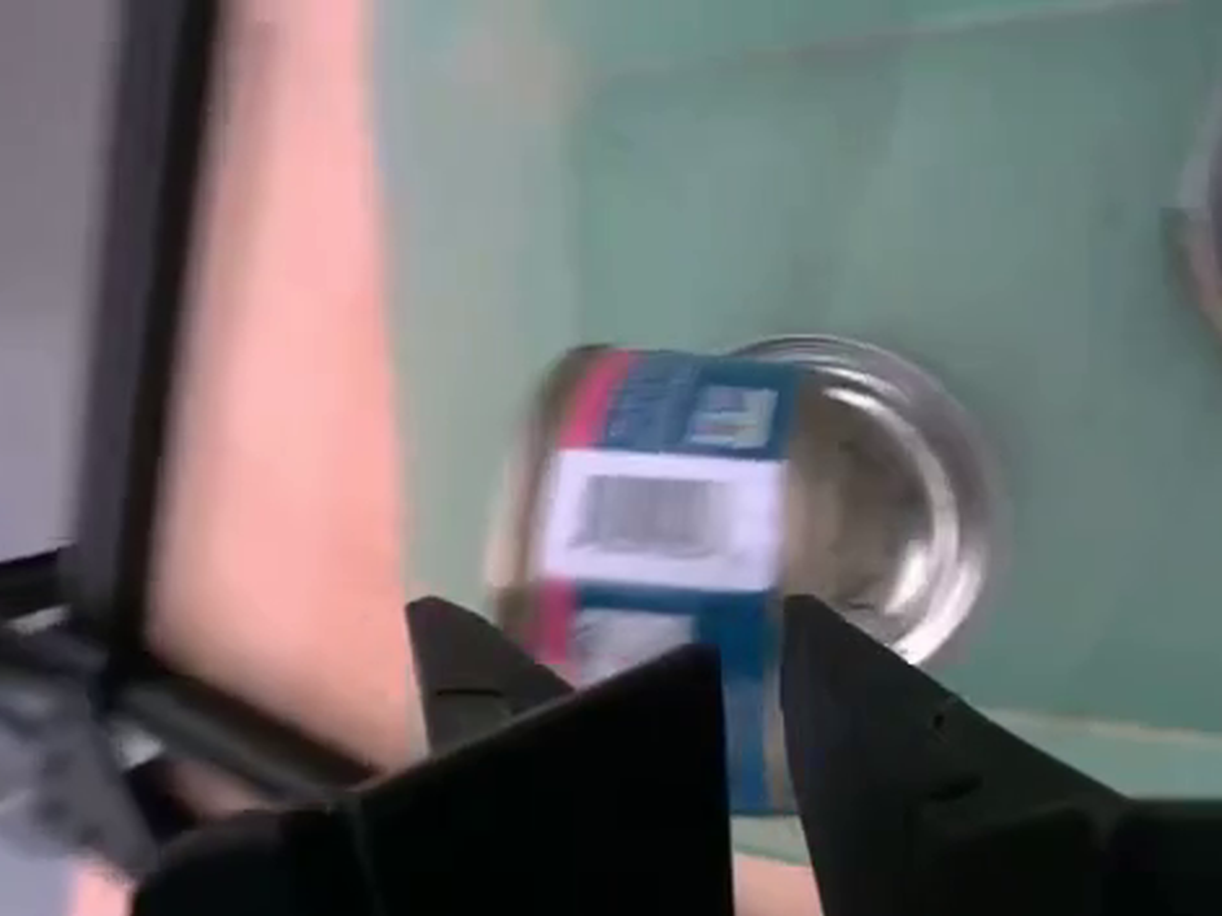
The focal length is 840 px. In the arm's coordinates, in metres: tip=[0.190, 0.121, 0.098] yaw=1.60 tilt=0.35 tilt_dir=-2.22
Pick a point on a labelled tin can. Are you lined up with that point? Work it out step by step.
Labelled tin can: at (756, 476)
Where the gripper would land: (865, 502)
Error right in the image: about -0.004 m
Error up in the image: about 0.019 m
Image right, in the arm's axes = (cos(yaw), sin(yaw)) = (cos(1.60), sin(1.60)) = (-0.029, 1.000)
Image up, in the arm's axes = (-sin(yaw), cos(yaw)) = (-1.000, -0.029)
Move = error right * image right + error up * image up = -0.004 * (-0.029, 1.000) + 0.019 * (-1.000, -0.029) = (-0.019, -0.005) m
Target = tip + move = (0.190, 0.121) + (-0.019, -0.005) = (0.171, 0.116) m
Distance to move = sqrt((-0.019)^2 + (-0.005)^2) = 0.01965 m
Lined up (within 0.02 m)? 0.01965 < 0.02, so yes
